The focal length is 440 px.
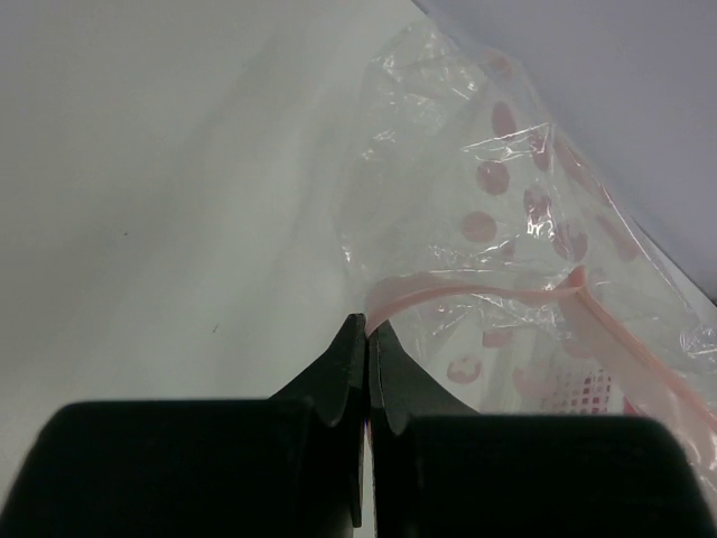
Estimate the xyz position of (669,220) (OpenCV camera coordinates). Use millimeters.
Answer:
(467, -76, 662)

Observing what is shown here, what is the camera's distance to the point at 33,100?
276 mm

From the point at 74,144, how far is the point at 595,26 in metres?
0.514

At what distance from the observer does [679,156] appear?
0.566 meters

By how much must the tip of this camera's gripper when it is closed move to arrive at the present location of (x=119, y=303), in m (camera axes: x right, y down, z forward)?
(-0.157, 0.002, 0.127)

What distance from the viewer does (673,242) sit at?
0.698 meters

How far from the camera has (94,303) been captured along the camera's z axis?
0.268m

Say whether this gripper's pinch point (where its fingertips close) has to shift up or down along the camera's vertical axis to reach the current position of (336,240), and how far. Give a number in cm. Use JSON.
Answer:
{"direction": "up", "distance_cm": 4.4}

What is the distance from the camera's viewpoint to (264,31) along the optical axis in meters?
0.381

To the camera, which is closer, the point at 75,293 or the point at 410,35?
the point at 75,293

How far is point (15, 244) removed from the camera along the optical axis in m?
0.254

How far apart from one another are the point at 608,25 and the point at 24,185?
1.818 ft

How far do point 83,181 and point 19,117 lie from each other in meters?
0.051

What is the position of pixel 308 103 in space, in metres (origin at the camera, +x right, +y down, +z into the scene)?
(-0.049, -0.148, 0.388)

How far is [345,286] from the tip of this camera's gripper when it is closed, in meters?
0.217

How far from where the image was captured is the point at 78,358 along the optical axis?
0.258 m

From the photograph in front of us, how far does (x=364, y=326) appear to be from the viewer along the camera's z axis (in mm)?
130

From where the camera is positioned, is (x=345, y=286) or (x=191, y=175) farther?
(x=345, y=286)

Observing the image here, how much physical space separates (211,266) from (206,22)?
20.3 cm

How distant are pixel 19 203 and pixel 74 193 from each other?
2.9 centimetres

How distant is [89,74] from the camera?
0.973 ft

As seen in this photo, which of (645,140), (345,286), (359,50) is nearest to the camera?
(345,286)

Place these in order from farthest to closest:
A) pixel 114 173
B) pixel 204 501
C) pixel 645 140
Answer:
pixel 645 140 > pixel 114 173 > pixel 204 501

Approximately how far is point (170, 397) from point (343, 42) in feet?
1.166

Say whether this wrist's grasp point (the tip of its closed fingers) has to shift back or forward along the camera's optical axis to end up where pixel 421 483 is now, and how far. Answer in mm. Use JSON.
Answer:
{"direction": "back", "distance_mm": 117}

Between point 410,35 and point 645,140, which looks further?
point 645,140

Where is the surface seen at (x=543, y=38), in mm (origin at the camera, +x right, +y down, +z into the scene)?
(208, -268, 503)
